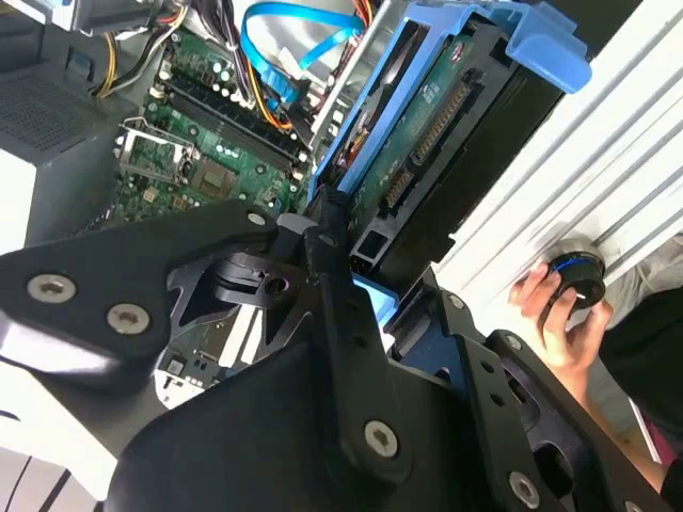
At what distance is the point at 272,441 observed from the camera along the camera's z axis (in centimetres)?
6.3

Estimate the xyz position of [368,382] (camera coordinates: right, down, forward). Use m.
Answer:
(0.005, 0.022, 0.073)

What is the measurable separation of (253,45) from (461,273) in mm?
335

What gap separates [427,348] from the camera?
114mm

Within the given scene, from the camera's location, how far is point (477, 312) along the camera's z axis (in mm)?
537

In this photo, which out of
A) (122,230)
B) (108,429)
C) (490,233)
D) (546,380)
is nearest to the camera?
(108,429)

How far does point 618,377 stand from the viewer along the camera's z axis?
2.510 ft

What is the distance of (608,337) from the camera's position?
0.758 meters

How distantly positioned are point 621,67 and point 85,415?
0.456m

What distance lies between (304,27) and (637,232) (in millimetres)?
402

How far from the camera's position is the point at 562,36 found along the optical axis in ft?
0.308

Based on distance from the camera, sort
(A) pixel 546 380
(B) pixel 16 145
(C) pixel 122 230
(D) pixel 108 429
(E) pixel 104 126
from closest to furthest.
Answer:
1. (D) pixel 108 429
2. (C) pixel 122 230
3. (A) pixel 546 380
4. (B) pixel 16 145
5. (E) pixel 104 126

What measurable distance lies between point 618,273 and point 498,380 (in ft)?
1.584

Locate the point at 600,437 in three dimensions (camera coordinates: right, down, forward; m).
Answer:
(0.057, 0.040, 0.092)

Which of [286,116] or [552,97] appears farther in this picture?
[286,116]

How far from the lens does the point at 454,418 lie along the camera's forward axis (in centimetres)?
8.3

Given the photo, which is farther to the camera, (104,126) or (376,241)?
(104,126)

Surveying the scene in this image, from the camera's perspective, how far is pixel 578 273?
0.437m

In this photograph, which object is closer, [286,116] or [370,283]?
[370,283]

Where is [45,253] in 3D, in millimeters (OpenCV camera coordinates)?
(-49, 0, 70)

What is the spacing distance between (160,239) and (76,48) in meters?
0.417

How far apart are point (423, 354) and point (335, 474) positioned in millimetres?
57

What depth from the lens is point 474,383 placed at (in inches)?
3.42
